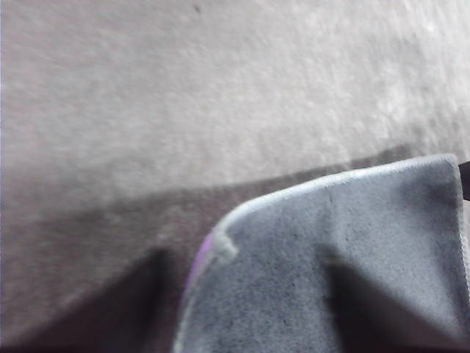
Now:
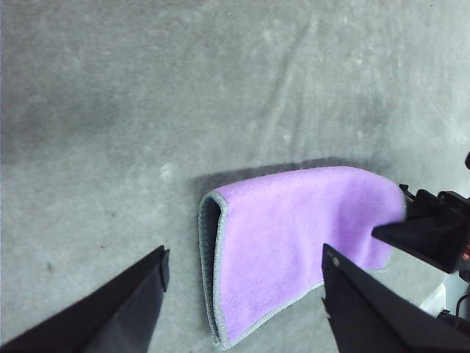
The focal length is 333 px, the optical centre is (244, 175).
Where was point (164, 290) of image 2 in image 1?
on the gripper
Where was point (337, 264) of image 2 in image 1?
on the gripper
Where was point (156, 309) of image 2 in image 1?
on the gripper
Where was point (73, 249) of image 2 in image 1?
out of view
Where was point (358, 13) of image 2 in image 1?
[398, 116]
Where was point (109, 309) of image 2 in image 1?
on the gripper
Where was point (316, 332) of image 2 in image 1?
out of view
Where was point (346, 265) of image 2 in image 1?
on the gripper
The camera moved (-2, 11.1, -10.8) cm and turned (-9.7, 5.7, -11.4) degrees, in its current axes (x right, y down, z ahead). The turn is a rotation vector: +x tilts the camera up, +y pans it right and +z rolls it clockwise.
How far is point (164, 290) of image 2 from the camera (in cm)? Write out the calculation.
Same point in image 1: it moves with the camera, so can't triangulate
Depth by eye ≈ 11.7 cm
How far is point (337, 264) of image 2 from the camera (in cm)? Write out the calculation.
Same point in image 1: it moves with the camera, so can't triangulate
Depth by eye ≈ 10.8 cm
